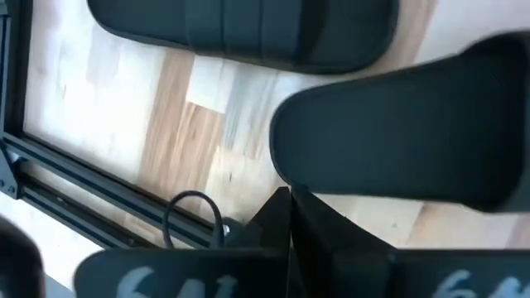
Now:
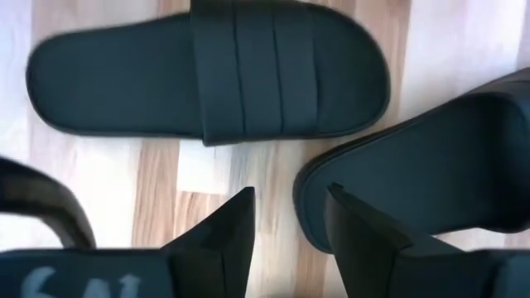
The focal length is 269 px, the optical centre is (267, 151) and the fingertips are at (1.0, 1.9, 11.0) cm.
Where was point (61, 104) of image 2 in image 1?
[104, 3]
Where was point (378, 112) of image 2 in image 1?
[375, 50]
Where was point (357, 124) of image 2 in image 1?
[350, 60]
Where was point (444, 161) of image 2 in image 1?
[441, 119]
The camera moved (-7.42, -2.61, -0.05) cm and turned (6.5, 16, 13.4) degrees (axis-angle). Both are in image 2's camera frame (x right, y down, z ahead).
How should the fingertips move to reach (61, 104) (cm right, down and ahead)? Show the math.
Same point in image 1: (104, 3)
Lens distortion: small
With the camera's turn undone = (104, 3) rotated by (-6.5, -16, -13.4) degrees = (-46, 66)
Parallax in x = -46 - 61 = -107 px
Pixels from centre = -46 - 267 = -313 px
Depth = (focal length * move right - pixels from centre * move ahead) / parallax = (269 * (-7.42) - (-313) * (-0.05)) / (-107) = (-1995.98 - 15.65) / (-107) = -2011.63 / (-107) = 18.8 cm
Right of the camera: about -14.5 cm
Down from the camera: about -3.4 cm
Offset = (right, down, depth) - fingertips = (-14.5, -3.4, 18.8) - (1.0, 1.9, 11.0) = (-15.5, -5.3, 7.8) cm
Would closing now pinch that exact spot? no
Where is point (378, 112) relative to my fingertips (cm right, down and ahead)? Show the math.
Same point in image 1: (375, 50)
Lens distortion: small
With the camera's turn undone = (375, 50) rotated by (-6.5, -16, -13.4) degrees = (273, 76)
Parallax in x = 273 - 378 = -105 px
Pixels from centre = 273 - 267 = 6 px
Depth = (focal length * move right - pixels from centre * move ahead) / parallax = (269 * (-7.42) - 6 * (-0.05)) / (-105) = (-1995.98 - (-0.3)) / (-105) = -1995.68 / (-105) = 19.0 cm
Right of the camera = (x - centre x) * depth / focal length = (378 - 267) * 19.0 / 269 = 7.8 cm
Down from the camera = (y - centre y) * depth / focal length = (112 - 151) * 19.0 / 269 = -2.8 cm
Offset = (right, down, depth) - fingertips = (7.8, -2.8, 19.0) - (1.0, 1.9, 11.0) = (6.8, -4.7, 8.0) cm
Would closing now pinch that exact spot? no
